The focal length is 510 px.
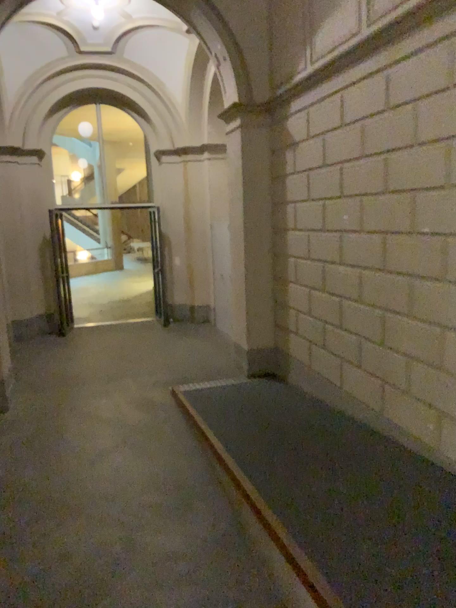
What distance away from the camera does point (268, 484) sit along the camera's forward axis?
315 cm

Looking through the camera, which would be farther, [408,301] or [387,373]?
[387,373]

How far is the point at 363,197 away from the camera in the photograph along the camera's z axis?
12.8 ft

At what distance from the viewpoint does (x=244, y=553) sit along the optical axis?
2.91 meters

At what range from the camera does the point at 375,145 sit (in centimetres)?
367

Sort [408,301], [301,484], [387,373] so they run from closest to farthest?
[301,484] < [408,301] < [387,373]

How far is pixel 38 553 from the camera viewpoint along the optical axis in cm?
299

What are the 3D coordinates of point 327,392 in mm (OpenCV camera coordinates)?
(932, 846, 4805)

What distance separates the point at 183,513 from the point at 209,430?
0.81 m

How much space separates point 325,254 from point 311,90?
4.82 ft

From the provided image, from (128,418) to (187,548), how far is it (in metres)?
2.09

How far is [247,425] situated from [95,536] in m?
1.55

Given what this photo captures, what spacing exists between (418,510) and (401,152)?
2217 millimetres

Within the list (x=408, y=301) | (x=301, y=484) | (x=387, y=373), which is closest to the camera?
(x=301, y=484)

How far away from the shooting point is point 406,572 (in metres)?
2.21

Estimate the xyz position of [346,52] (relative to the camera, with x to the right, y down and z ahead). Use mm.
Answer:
(907, -1925, 3924)

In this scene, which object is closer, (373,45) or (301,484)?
(301,484)

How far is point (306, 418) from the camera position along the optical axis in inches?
173

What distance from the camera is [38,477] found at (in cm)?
385

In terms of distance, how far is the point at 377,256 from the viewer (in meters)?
3.78

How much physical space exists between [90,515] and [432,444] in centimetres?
229

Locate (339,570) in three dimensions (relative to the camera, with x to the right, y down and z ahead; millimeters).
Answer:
(490, 1185, 2254)
